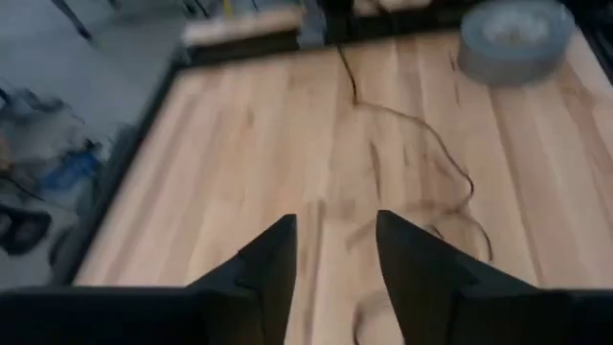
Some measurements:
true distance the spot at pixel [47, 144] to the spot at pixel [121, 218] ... 2.09 m.
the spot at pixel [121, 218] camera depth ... 0.49 m.
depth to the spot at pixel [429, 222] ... 0.36 m.
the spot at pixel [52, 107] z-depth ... 2.23 m.
